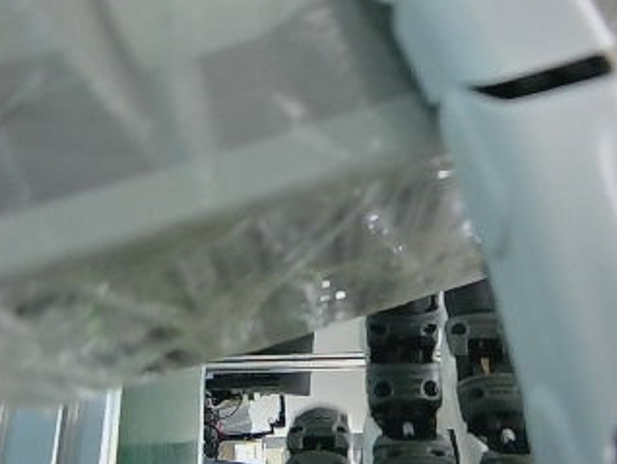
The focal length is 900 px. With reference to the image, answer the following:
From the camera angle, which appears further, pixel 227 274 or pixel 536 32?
pixel 227 274

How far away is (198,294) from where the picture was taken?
0.416ft

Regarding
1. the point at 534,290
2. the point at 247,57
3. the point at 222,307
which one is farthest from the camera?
the point at 222,307

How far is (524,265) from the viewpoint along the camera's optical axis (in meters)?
0.080

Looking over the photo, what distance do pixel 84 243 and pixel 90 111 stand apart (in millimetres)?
15

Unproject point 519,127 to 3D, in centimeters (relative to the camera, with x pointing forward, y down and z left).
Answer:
(8.1, -0.9, -1.9)

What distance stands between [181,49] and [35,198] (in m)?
0.023

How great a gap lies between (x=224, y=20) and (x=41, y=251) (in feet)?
0.109

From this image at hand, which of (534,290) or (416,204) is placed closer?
(534,290)

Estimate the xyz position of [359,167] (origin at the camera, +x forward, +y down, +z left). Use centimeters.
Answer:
(9.6, -0.7, -0.5)

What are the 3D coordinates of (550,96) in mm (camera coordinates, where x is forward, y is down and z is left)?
(81, -12, -22)

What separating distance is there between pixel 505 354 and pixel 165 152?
0.137m

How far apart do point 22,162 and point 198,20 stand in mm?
25

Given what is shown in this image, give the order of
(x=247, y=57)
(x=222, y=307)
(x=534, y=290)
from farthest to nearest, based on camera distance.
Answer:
(x=222, y=307) > (x=247, y=57) > (x=534, y=290)

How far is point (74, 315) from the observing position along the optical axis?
0.378ft

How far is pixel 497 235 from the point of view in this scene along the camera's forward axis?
0.272 ft

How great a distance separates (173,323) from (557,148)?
76mm

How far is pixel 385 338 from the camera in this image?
20.8cm

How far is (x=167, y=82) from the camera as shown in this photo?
0.325 feet

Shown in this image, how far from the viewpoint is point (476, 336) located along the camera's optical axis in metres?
0.214

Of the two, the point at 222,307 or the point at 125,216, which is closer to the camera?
the point at 125,216

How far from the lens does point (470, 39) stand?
0.084m

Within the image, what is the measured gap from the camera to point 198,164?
9.7cm
